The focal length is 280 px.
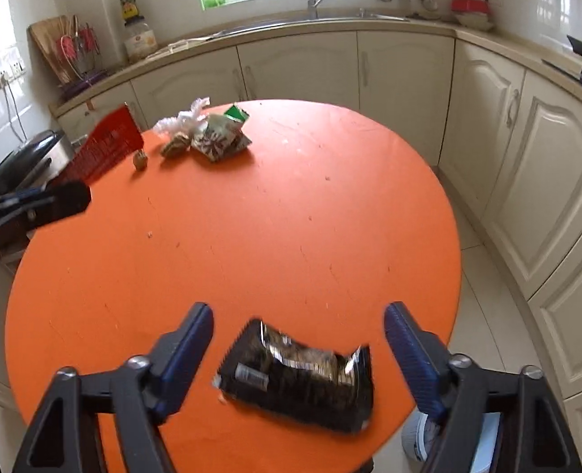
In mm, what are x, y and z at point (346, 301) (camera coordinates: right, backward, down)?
(37, -180, 43)

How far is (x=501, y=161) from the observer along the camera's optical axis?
2.474 feet

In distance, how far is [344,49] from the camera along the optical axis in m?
0.816

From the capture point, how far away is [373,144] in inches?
12.02

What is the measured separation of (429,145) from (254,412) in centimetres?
132.3

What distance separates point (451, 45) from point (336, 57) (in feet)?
1.641

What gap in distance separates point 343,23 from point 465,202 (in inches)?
35.95

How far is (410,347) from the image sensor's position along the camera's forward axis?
0.087 metres

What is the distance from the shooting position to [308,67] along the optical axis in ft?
2.845

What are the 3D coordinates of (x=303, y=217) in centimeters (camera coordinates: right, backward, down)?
(1.1, -24.1, -1.7)

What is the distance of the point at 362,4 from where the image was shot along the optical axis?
104.9 centimetres

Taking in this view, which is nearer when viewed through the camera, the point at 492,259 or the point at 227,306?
the point at 227,306

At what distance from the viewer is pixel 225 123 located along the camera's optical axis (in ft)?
1.058

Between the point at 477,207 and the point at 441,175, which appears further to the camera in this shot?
the point at 441,175

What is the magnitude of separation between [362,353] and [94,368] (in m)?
0.207

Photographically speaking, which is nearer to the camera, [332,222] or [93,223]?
[332,222]

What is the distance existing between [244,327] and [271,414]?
6.2 centimetres

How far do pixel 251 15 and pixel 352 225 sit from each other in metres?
1.437

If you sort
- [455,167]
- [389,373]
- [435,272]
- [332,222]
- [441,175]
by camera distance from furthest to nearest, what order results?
[441,175] > [455,167] > [332,222] > [435,272] > [389,373]

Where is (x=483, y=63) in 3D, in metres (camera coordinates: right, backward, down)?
(0.687, -0.662, -0.618)

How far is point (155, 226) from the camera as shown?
0.878 feet

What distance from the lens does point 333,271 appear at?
198mm

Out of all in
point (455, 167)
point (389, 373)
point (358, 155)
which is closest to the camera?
point (389, 373)
